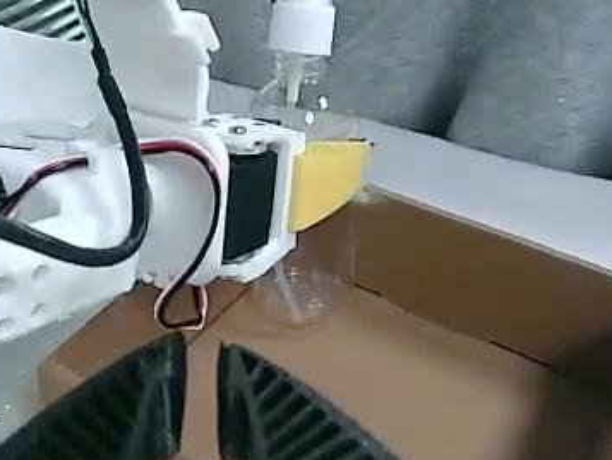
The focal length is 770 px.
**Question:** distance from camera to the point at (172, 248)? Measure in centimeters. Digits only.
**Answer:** 22.1

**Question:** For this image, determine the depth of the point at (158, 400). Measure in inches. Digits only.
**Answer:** 4.7

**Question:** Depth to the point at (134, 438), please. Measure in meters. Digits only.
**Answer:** 0.107

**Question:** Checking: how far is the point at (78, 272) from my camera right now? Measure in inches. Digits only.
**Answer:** 7.2

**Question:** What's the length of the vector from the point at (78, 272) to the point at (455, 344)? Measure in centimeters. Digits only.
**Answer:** 20.9

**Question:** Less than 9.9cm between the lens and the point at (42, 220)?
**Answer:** No

